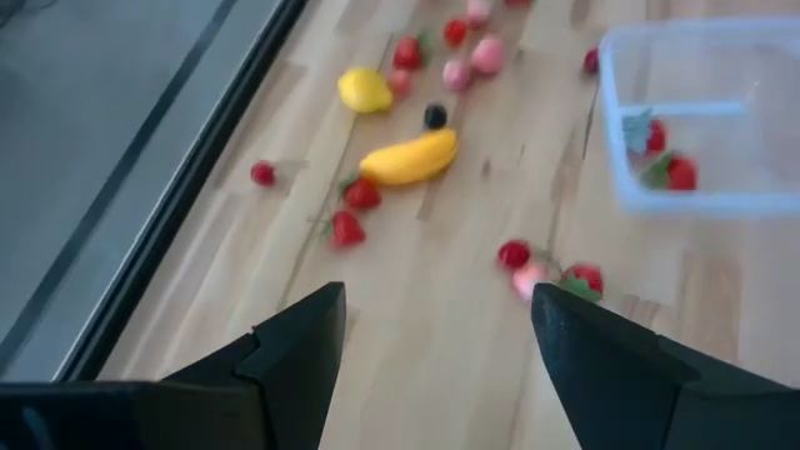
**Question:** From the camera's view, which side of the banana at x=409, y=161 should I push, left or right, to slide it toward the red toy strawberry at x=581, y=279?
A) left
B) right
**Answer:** A)

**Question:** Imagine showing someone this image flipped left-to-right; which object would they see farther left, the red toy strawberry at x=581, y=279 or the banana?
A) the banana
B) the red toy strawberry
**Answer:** B)

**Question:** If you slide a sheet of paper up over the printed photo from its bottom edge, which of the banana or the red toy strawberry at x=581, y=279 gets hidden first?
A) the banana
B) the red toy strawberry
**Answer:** B)

